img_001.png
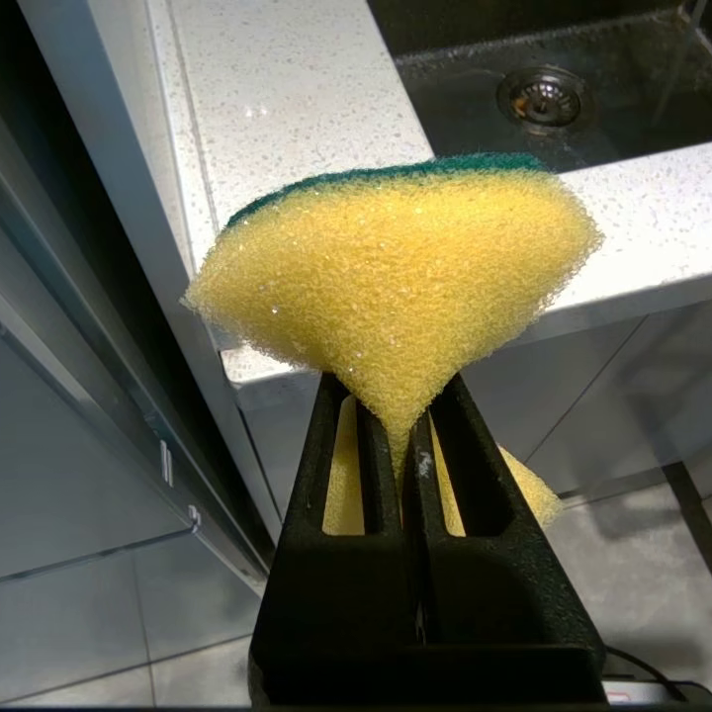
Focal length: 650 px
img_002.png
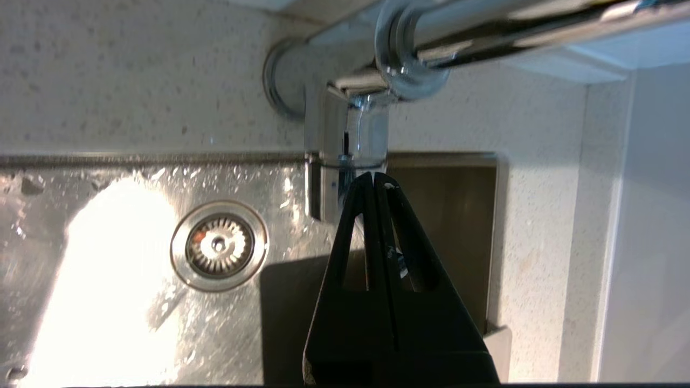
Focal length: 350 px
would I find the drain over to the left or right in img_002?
left
